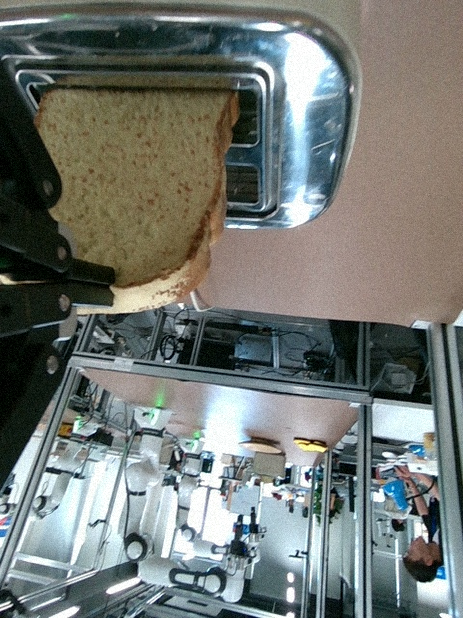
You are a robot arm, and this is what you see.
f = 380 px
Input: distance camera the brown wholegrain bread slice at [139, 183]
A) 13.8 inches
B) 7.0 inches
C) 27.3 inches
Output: B) 7.0 inches
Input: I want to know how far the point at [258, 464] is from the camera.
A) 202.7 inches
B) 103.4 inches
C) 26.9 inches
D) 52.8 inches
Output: B) 103.4 inches
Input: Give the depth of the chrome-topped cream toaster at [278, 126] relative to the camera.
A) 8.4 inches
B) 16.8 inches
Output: A) 8.4 inches
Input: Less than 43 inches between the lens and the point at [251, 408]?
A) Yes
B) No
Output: B) No
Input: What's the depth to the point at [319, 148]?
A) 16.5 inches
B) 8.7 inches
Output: B) 8.7 inches
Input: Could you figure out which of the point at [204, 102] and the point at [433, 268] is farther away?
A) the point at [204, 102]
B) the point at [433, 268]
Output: B) the point at [433, 268]
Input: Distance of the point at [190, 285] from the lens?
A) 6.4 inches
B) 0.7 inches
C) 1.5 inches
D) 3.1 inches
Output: A) 6.4 inches
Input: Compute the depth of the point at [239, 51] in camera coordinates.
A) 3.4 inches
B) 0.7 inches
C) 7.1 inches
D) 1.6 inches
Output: C) 7.1 inches
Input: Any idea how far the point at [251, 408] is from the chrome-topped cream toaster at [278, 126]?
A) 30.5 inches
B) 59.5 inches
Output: B) 59.5 inches
